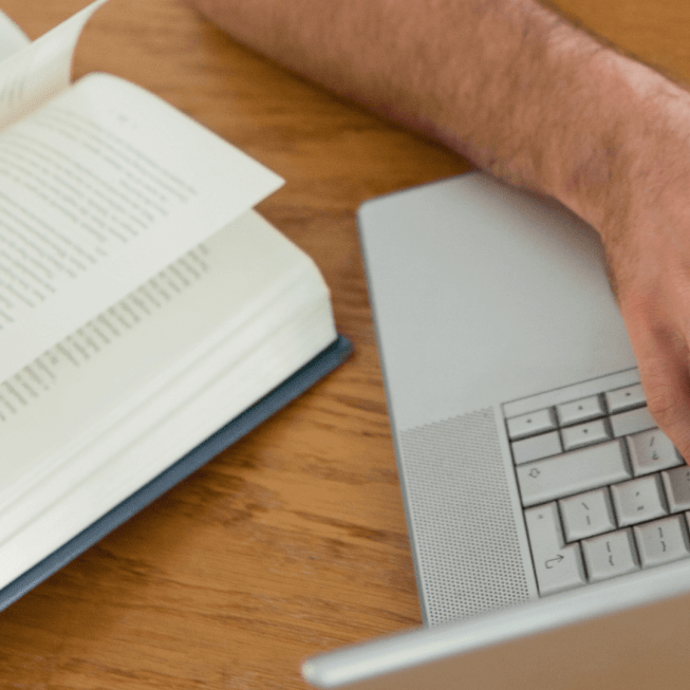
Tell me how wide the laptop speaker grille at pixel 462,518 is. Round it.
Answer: I'd estimate 4 centimeters.
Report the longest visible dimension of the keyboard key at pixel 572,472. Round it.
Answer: About 4 centimeters, I think.
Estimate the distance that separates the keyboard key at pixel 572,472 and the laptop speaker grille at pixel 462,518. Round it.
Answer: I'd say 4 centimeters.
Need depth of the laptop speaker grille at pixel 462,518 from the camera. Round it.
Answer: Roughly 45 centimeters from the viewpoint.
